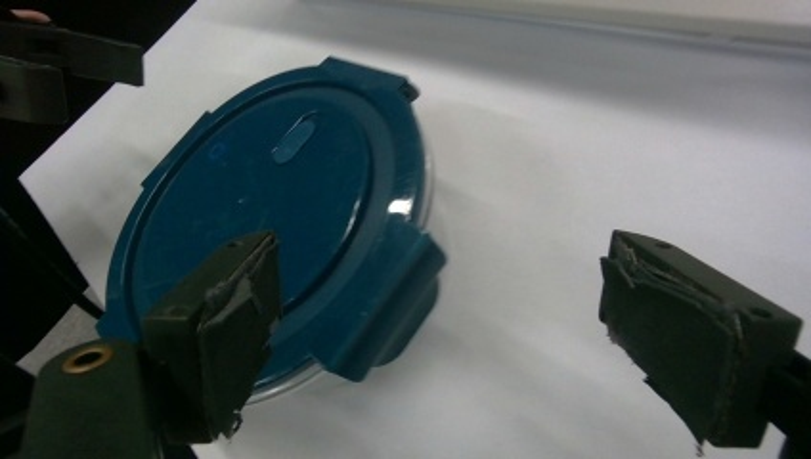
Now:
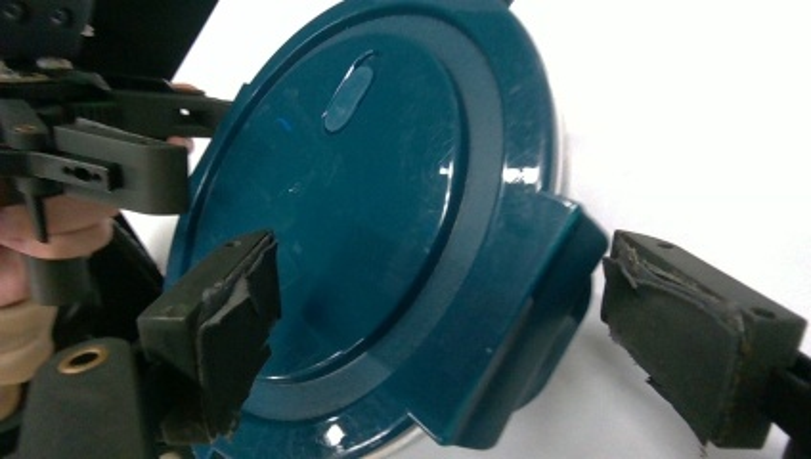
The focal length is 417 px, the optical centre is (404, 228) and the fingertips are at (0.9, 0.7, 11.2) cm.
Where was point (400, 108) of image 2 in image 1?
[331, 155]
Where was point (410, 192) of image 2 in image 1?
[328, 213]
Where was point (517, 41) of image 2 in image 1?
[412, 127]
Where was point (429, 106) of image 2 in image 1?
[350, 158]
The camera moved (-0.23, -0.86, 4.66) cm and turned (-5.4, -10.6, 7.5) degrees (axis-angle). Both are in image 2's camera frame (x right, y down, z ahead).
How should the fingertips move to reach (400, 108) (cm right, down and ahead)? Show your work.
Same point in image 1: (331, 155)
Lens distortion: small
Without the rotation = (331, 155) rotated by (5.4, 10.6, -7.5) degrees = (397, 121)
Disparity in y = 121 - 108 = 13 px
Pixels from centre = 121 - 228 = -107 px
Depth = (focal length · move down - pixels from centre · move ahead) / disparity = (417 · (-0.86) - (-107) · 4.66) / 13 = (-358.62 - (-498.62)) / 13 = 140 / 13 = 10.8 cm
Right of the camera = (x - centre x) · depth / focal length = (400 - 404) · 10.8 / 417 = -0.1 cm
Down from the camera = (y - centre y) · depth / focal length = (108 - 228) · 10.8 / 417 = -3.1 cm
Offset = (right, down, depth) - fingertips = (-0.1, -3.1, 10.8) - (0.9, 0.7, 11.2) = (-1.0, -3.8, -0.4) cm
Is that point where the fingertips would close? no
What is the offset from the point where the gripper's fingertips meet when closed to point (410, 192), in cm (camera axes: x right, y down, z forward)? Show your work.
Same point in image 1: (328, 213)
Lens distortion: small
Without the rotation = (328, 213) rotated by (5.4, 10.6, -7.5) degrees = (402, 179)
Disparity in y = 179 - 192 = -13 px
Pixels from centre = 179 - 228 = -49 px
Depth = (focal length · move down - pixels from centre · move ahead) / disparity = (417 · (-0.86) - (-49) · 4.66) / (-13) = (-358.62 - (-228.34)) / (-13) = -130.28 / (-13) = 10.0 cm
Right of the camera = (x - centre x) · depth / focal length = (410 - 404) · 10.0 / 417 = 0.1 cm
Down from the camera = (y - centre y) · depth / focal length = (192 - 228) · 10.0 / 417 = -0.9 cm
Offset = (right, down, depth) - fingertips = (0.1, -0.9, 10.0) - (0.9, 0.7, 11.2) = (-0.8, -1.6, -1.2) cm
Is that point where the fingertips would close? no
